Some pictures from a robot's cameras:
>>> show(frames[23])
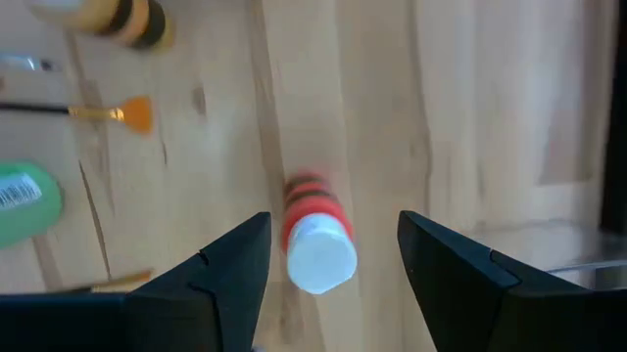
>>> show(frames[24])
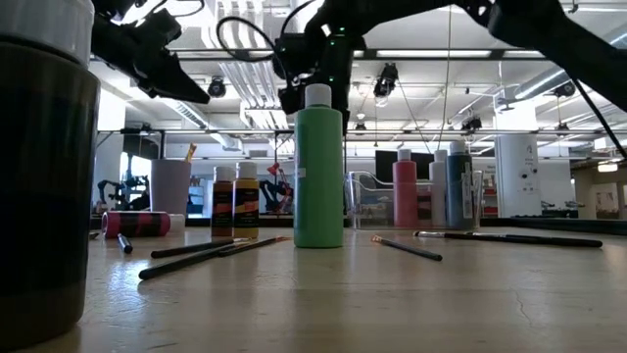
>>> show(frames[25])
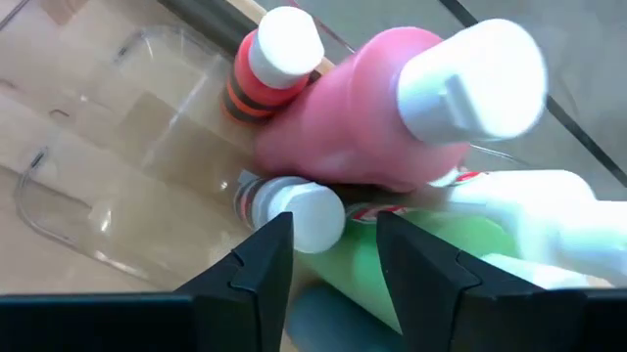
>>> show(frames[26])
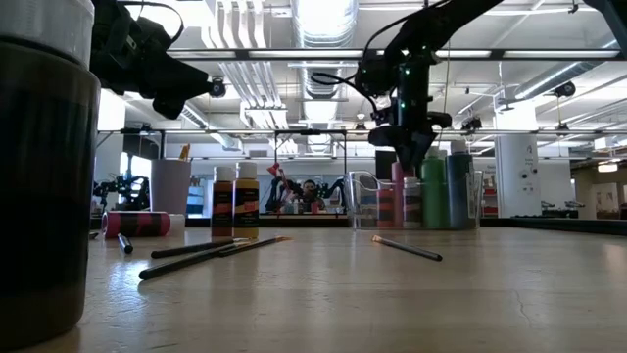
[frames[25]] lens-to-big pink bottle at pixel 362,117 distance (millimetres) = 90
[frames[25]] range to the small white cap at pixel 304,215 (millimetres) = 123
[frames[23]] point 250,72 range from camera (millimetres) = 202
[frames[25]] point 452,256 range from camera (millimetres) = 73
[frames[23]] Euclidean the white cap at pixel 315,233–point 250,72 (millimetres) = 127
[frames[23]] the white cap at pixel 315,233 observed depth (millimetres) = 117
